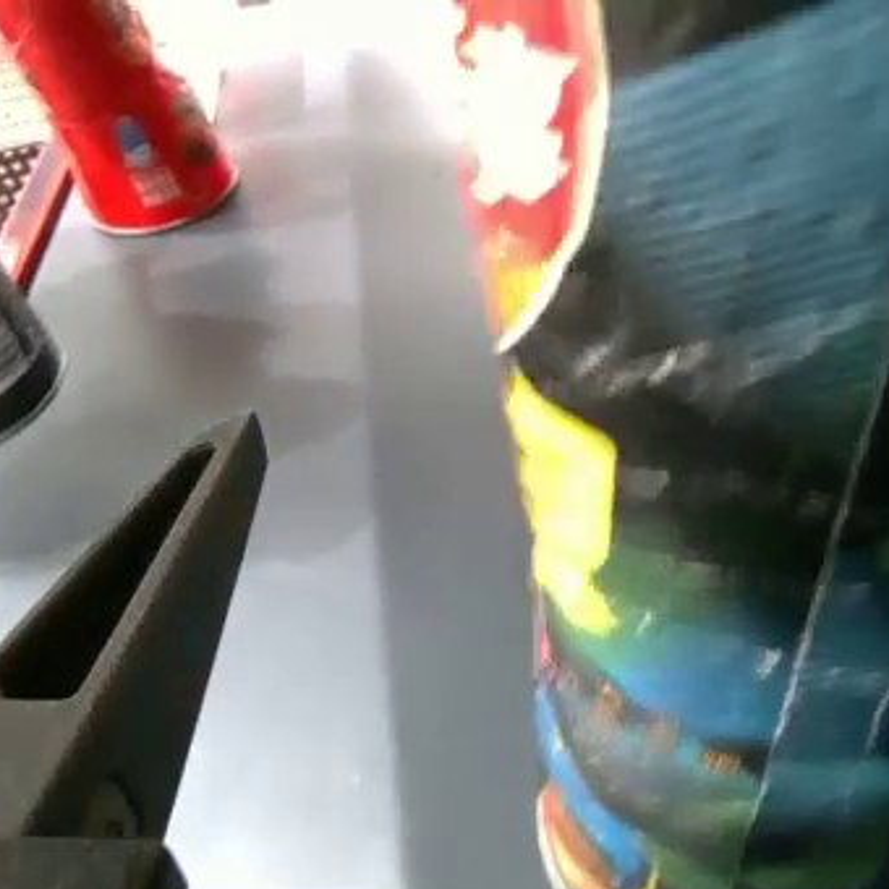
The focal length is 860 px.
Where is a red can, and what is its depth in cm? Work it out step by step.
Pixel: (124, 105)
Opposite edges: (53, 129), (173, 70)
Apparent size = √((173 - 53)² + (129 - 70)²) = 134 px
Physical size ≈ 5.1 cm
Distance = focal length · physical size / apparent size = 860 · 5.1 / 134 = 32.7 cm
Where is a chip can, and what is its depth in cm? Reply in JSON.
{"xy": [777, 602], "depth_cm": 7.3}
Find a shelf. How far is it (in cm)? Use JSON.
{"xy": [333, 524], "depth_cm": 25.5}
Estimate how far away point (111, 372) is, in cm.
31.6
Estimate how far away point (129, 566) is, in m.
0.094
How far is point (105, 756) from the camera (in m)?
0.077
